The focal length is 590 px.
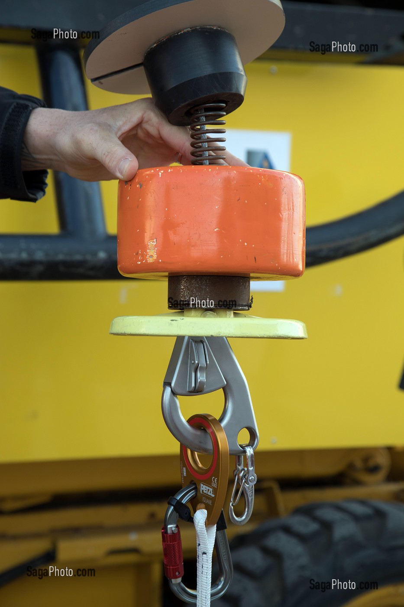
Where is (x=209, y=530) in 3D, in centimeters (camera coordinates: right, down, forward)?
(1, 27, 69)

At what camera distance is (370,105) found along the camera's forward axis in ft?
4.32

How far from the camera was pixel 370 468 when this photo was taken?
1670mm

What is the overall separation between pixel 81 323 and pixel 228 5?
28.3 inches

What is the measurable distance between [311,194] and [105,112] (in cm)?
62

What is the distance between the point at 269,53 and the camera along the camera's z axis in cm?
125

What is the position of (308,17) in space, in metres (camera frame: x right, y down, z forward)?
(0.22, -0.60, 1.22)

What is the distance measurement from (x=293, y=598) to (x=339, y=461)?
0.42 metres

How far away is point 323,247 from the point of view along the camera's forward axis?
1.15 metres

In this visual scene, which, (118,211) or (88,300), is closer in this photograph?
(118,211)

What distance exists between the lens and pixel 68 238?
3.41 feet

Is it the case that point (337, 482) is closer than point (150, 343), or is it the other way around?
point (150, 343)

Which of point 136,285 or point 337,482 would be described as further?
point 337,482

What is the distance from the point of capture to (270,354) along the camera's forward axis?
1.30 metres

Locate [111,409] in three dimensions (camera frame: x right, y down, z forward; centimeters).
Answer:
(-19, 22, 124)

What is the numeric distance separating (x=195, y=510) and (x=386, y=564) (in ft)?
2.75

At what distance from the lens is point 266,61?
1.28 meters

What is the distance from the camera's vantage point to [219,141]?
0.74 meters

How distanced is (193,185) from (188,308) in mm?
151

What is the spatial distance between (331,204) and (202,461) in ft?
2.41

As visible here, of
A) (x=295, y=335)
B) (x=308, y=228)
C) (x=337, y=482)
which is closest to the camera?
(x=295, y=335)

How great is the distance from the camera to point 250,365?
4.24 ft

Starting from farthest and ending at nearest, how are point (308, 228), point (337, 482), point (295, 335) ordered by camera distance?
point (337, 482) > point (308, 228) > point (295, 335)
